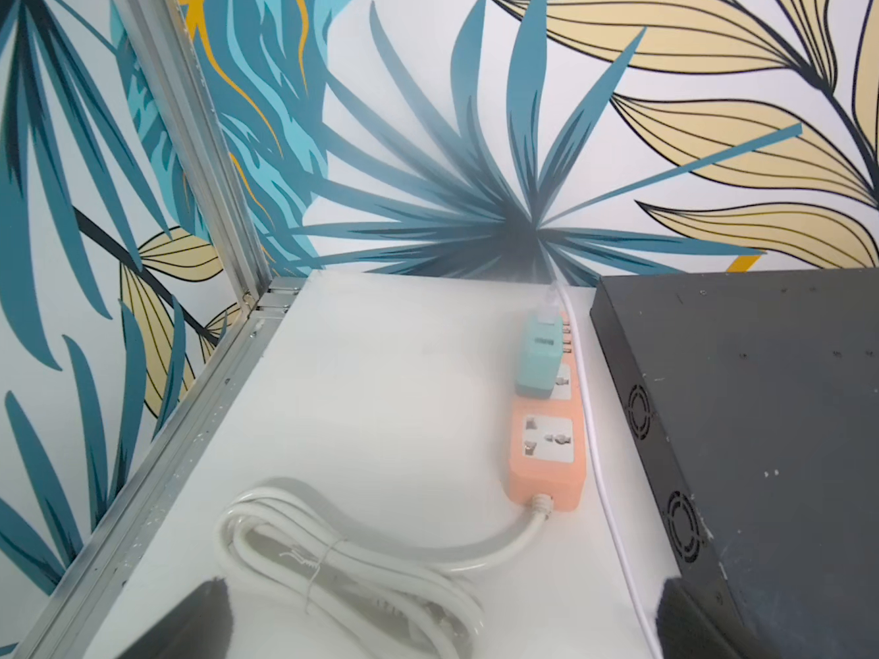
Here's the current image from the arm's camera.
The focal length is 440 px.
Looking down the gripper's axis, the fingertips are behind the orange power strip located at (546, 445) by 17.0 cm.
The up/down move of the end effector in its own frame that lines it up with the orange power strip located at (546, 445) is 9.9 cm down.
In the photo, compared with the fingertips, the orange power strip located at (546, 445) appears higher.
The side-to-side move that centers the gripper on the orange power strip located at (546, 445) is 6.9 cm right.
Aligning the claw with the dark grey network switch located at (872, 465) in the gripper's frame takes 25.4 cm right and 8.8 cm down.
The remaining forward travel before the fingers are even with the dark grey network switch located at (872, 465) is 14.0 cm.
